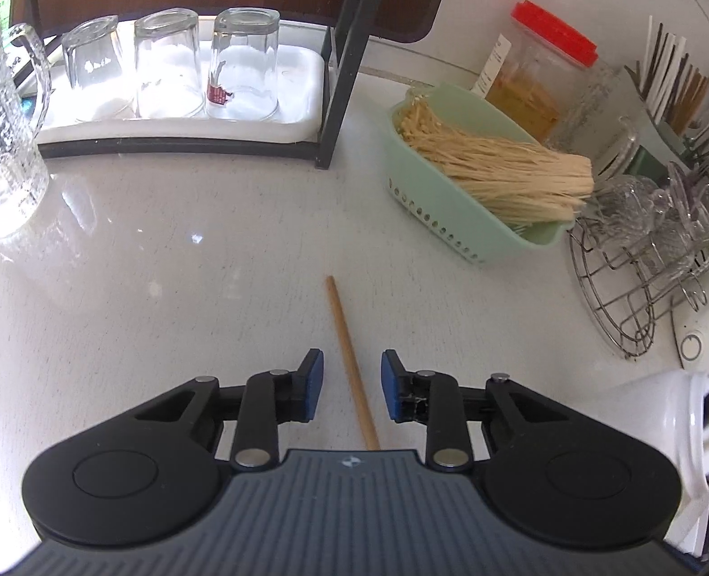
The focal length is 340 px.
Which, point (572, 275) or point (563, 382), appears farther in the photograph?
point (572, 275)

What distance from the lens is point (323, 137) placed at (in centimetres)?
21.4

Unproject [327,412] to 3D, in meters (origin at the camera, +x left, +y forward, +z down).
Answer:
(0.014, 0.169, 0.065)

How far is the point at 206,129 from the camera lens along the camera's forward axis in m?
0.204

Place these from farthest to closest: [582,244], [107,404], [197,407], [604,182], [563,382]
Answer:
[582,244], [604,182], [563,382], [107,404], [197,407]

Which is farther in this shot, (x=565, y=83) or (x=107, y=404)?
(x=565, y=83)

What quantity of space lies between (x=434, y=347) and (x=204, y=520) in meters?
0.176

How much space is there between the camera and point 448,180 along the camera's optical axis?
0.174 meters

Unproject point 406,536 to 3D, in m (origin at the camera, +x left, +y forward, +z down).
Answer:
(-0.008, 0.042, 0.039)

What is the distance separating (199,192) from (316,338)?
0.413 ft

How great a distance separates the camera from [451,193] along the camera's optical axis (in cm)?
17.9

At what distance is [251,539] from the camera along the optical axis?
0.130ft

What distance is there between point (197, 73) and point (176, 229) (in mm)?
133

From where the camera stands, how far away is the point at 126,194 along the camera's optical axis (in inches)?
7.41

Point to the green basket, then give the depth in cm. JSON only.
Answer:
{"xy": [466, 222], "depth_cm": 19.2}

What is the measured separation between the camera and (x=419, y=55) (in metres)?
0.303

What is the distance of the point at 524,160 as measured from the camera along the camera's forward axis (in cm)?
19.4

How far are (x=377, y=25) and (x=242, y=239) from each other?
0.196m

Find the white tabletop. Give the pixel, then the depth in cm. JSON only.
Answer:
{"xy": [174, 267], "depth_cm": 17.8}
